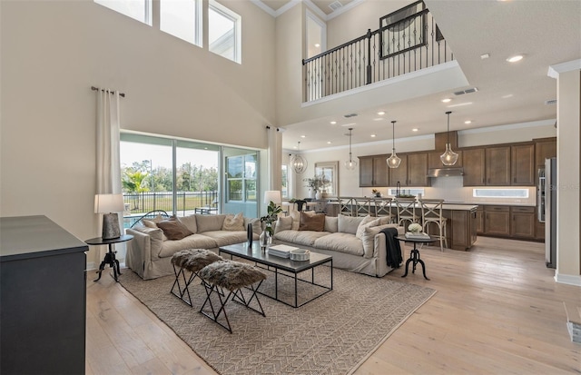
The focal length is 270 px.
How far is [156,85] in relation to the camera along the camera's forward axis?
16.2 feet

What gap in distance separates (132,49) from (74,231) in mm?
3167

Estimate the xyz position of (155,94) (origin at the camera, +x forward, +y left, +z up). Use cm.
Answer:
(494, 246, 169)

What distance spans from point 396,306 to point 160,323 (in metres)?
2.48

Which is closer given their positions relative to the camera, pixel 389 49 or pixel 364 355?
pixel 364 355

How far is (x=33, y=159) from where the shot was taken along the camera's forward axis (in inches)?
149

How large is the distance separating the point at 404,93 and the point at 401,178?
422cm

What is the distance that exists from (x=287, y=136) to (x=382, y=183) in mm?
3515

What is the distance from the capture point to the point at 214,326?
2.59 m

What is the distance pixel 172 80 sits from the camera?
516 centimetres

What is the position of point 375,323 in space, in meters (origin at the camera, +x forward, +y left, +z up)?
(2.63, -0.82, -1.32)

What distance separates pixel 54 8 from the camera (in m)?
3.94

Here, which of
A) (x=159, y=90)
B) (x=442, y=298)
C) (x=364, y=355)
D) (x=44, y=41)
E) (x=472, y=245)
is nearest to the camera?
(x=364, y=355)

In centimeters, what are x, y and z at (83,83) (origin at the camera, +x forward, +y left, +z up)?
(419, 321, 160)

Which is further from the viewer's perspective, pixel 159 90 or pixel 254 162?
pixel 254 162

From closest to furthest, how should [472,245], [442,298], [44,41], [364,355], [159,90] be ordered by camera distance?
[364,355]
[442,298]
[44,41]
[159,90]
[472,245]

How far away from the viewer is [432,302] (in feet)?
10.2

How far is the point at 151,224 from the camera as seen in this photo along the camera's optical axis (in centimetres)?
439

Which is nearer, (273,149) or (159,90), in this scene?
(159,90)

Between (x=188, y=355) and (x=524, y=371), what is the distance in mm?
2508

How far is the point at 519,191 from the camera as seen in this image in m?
6.83

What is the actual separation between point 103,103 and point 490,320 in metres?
5.86

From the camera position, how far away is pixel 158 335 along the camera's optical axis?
245cm
